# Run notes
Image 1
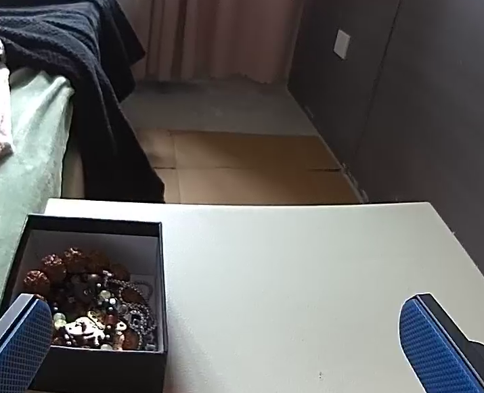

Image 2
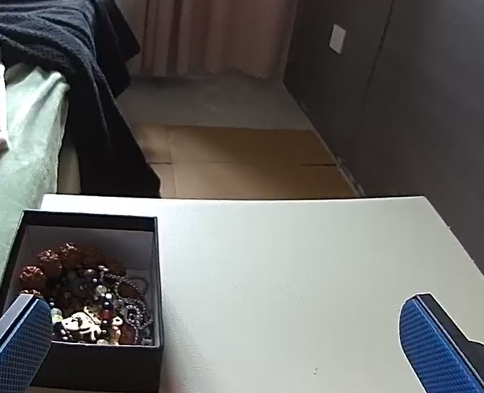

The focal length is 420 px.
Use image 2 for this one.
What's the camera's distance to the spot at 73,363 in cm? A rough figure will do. 21 centimetres.
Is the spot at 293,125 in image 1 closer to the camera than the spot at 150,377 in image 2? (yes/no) No.
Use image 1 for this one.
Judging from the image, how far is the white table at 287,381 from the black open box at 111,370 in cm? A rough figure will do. 12 centimetres.
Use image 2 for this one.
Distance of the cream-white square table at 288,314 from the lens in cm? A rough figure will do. 32 centimetres.
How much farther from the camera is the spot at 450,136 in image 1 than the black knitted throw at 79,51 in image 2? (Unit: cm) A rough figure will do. 18 centimetres.
